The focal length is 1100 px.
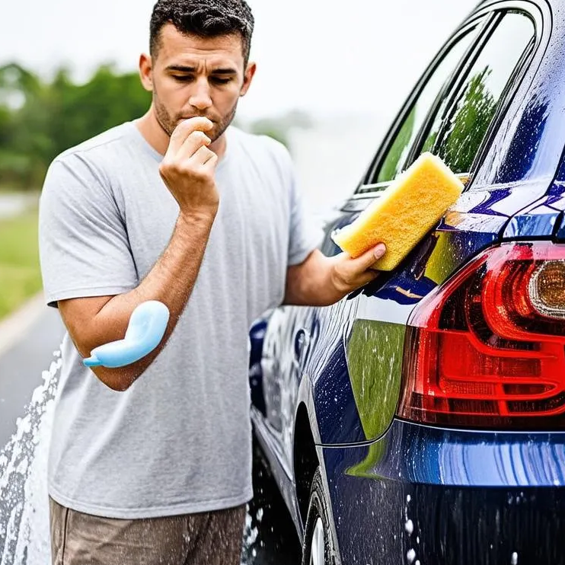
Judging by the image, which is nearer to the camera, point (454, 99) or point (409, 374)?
point (409, 374)

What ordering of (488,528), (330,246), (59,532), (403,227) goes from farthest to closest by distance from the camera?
(330,246)
(59,532)
(403,227)
(488,528)

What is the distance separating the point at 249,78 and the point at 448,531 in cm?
118

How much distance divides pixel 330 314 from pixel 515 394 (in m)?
0.85

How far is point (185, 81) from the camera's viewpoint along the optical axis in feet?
7.61

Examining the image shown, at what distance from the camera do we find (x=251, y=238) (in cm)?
255

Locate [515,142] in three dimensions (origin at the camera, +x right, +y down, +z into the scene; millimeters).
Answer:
(432, -259, 2048)

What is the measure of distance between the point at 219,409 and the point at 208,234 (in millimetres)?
509

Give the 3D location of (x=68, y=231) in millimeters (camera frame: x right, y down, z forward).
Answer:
(-447, -107, 2281)

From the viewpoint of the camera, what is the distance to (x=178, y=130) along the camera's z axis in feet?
7.14

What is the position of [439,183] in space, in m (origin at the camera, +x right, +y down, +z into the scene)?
(0.29, -0.18, 2.07)

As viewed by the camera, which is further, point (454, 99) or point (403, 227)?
point (454, 99)

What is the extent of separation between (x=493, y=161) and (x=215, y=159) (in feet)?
1.75

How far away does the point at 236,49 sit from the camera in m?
2.37

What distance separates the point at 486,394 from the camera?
188cm

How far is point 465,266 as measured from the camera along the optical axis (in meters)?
1.91

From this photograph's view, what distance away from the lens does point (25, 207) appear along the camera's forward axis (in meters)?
56.1

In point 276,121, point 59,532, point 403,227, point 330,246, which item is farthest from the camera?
point 276,121

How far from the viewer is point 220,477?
253 centimetres

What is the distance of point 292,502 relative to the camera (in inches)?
125

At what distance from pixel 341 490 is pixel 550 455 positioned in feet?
1.72

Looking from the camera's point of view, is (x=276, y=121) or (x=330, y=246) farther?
(x=276, y=121)

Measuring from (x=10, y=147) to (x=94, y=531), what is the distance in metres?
79.6
